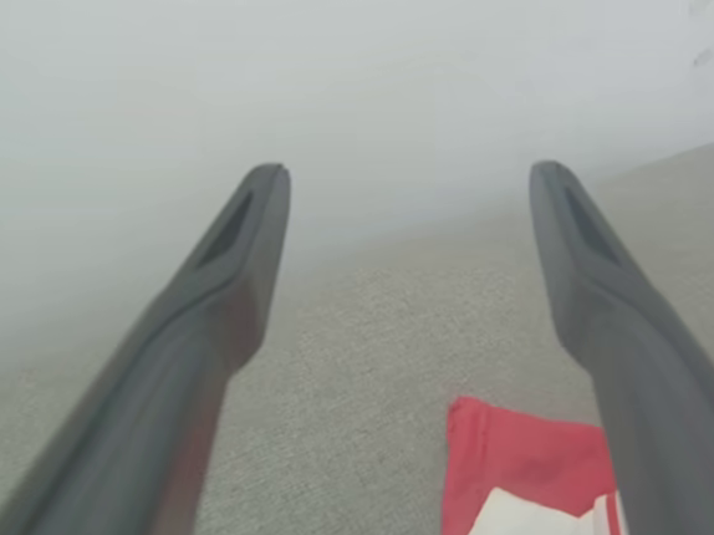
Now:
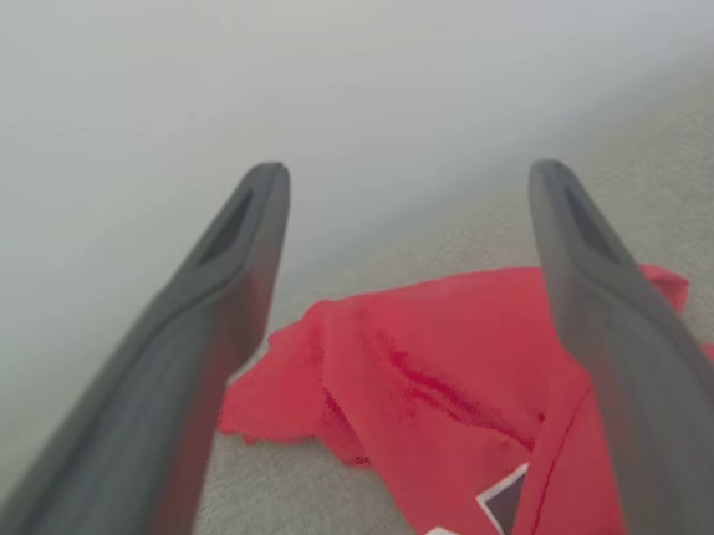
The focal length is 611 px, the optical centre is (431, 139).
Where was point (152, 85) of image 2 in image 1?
[73, 95]
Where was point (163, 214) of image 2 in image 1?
[62, 213]
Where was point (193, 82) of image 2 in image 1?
[110, 98]
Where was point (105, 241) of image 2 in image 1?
[2, 232]
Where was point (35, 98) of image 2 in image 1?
out of view
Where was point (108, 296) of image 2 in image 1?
out of view
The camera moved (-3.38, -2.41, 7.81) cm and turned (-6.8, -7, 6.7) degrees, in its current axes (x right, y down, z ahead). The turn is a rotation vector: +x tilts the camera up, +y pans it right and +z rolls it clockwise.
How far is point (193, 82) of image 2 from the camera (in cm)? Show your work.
In image 1: (110, 98)
Lens distortion: small
Without the rotation = (110, 98) rotated by (6.8, 7, -6.7) degrees = (190, 61)
Disparity in y = 61 - 82 = -21 px
Pixels from centre = 61 - 139 = -78 px
Depth = (focal length * move down - pixels from centre * move ahead) / disparity = (611 * (-2.41) - (-78) * 7.81) / (-21) = (-1472.51 - (-609.18)) / (-21) = -863.33 / (-21) = 41.1 cm
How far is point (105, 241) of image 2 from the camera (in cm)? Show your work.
In image 1: (2, 232)
Lens distortion: too large to triangulate
Depth by eye: about 43.1 cm
